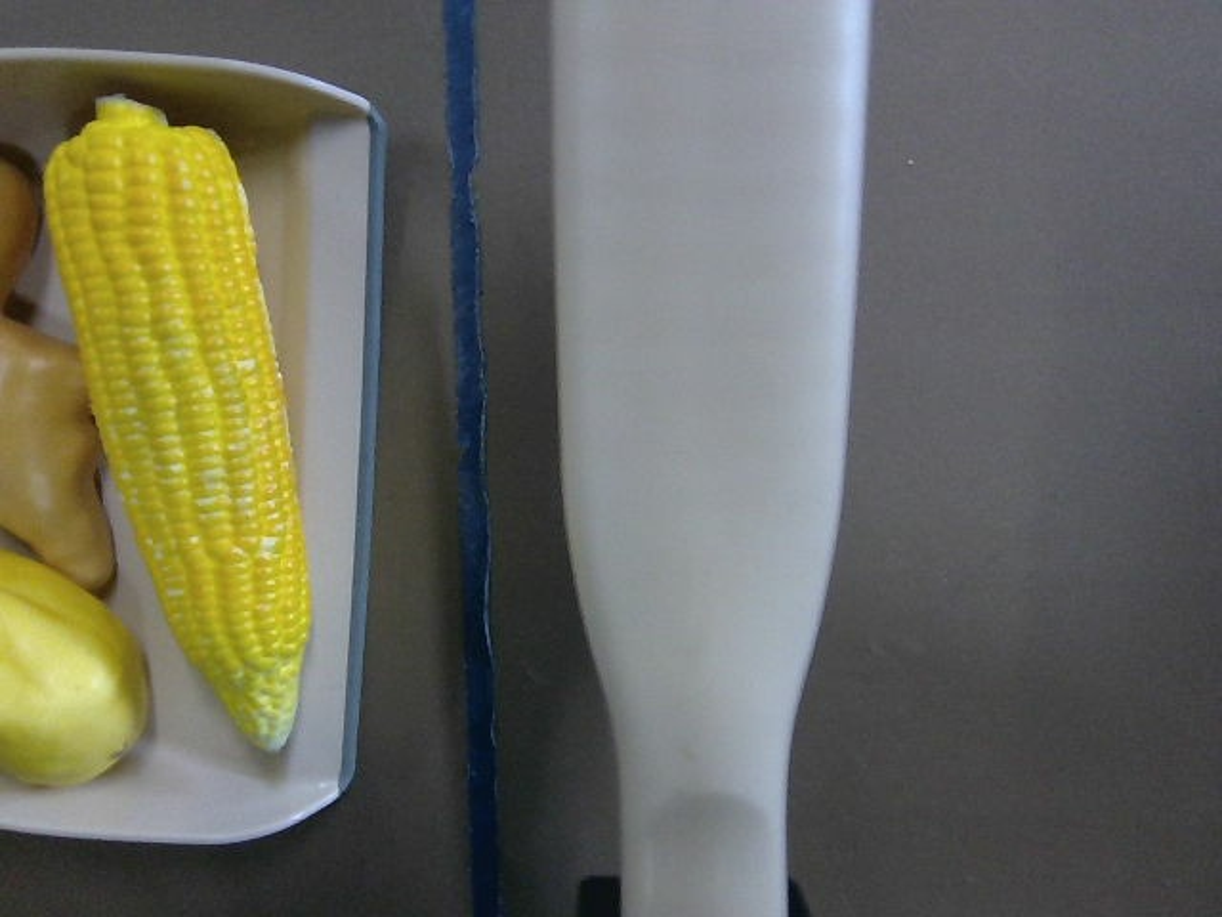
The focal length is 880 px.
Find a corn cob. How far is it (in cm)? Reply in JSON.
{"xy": [146, 199], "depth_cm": 22.2}
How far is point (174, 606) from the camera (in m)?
0.251
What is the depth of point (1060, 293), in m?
0.269
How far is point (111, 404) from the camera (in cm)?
23.5
